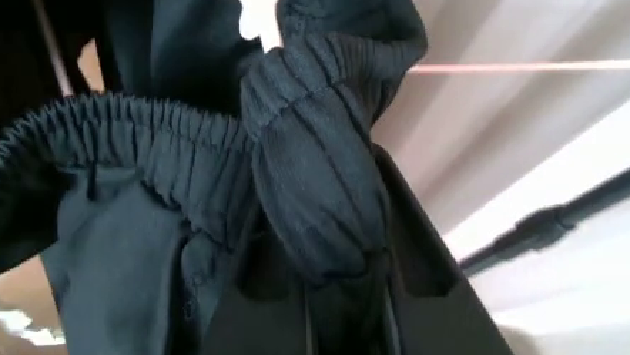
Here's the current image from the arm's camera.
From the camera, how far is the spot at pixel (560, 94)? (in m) Maybe 0.640 metres.
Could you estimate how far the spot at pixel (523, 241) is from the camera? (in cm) It's 44.3 centimetres away.
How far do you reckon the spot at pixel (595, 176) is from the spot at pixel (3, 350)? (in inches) That's roughly 46.6 inches.
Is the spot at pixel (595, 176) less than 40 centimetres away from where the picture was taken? No
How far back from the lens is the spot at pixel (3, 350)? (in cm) Its depth is about 95.4 centimetres.
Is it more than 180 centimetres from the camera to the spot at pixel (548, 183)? No
